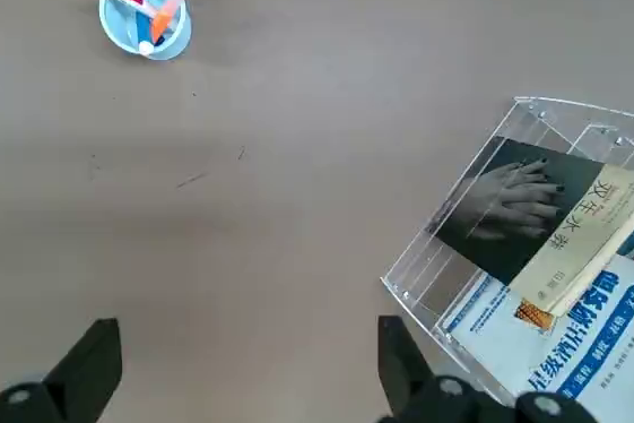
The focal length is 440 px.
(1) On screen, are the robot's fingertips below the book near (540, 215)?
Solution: yes
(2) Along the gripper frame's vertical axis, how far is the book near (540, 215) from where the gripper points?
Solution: 3.7 cm down
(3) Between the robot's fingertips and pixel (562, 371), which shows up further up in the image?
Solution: the robot's fingertips
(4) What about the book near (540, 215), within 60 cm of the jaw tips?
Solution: yes
